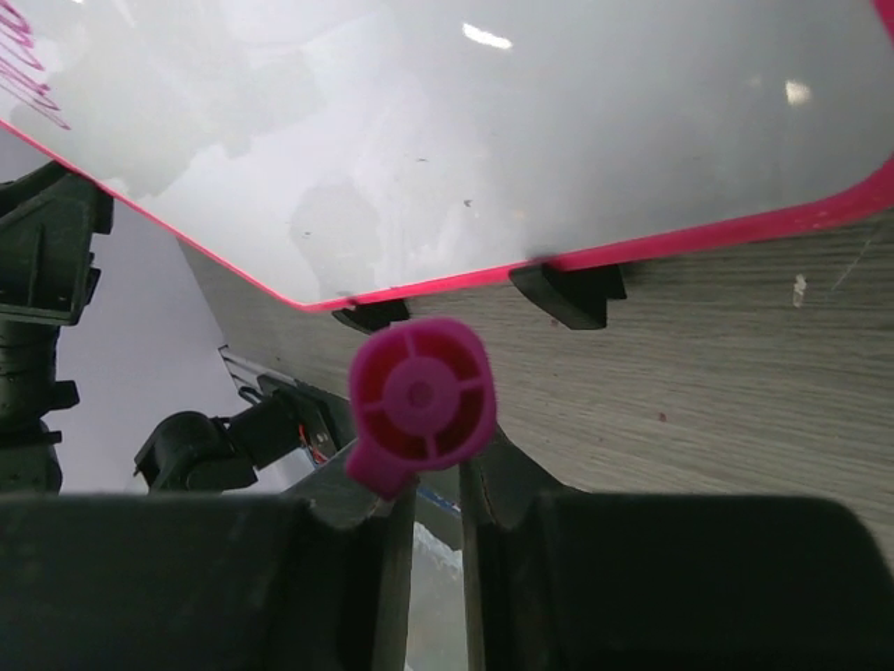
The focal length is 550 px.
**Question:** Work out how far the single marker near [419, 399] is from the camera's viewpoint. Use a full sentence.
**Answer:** The camera is separated from the single marker near [419, 399] by 0.069 m.

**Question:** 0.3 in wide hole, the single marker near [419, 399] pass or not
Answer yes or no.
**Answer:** No

